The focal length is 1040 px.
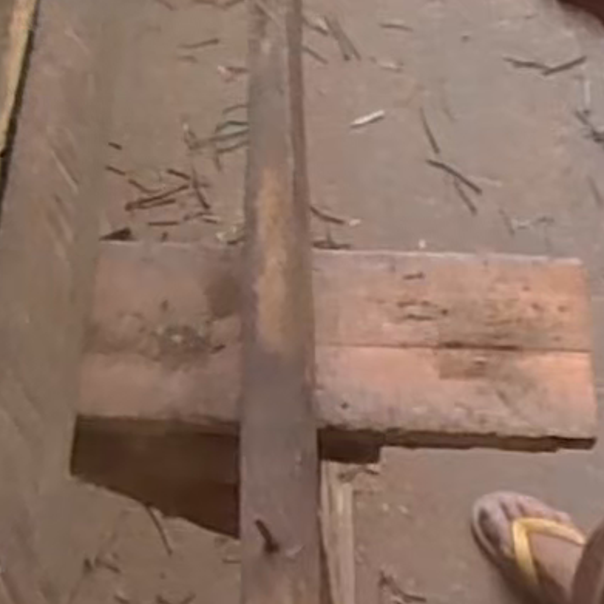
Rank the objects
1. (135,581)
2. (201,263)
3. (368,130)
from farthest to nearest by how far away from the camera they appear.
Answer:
(368,130) → (135,581) → (201,263)

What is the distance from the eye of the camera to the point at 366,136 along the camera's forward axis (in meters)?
1.581

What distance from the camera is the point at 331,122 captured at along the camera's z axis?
1587 mm

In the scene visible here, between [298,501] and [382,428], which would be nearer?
[298,501]

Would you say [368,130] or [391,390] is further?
[368,130]

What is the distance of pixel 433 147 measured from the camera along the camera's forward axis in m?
1.570

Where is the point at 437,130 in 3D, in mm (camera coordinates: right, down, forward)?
(208, -263, 1584)

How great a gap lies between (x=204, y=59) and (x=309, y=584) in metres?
1.281

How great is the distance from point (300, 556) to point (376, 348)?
5.59 inches

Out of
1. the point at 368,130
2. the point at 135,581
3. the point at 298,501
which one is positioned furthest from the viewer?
the point at 368,130

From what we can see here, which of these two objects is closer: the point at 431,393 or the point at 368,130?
the point at 431,393

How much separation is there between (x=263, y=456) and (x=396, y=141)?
3.827 ft

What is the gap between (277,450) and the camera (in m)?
0.469

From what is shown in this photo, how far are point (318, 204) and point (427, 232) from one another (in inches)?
6.37

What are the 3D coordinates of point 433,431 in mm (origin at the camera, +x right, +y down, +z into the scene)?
(66, 65, 530)

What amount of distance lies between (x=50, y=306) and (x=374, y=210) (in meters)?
1.036

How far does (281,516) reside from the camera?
45.3 centimetres

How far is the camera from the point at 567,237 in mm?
1493

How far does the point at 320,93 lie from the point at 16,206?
1.125 meters

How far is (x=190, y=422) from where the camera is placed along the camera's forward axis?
538 millimetres

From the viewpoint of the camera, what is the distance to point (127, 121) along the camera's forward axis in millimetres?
1528

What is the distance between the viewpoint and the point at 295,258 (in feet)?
1.682

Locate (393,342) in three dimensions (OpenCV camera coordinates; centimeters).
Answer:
(4.8, 2.1, 55.4)
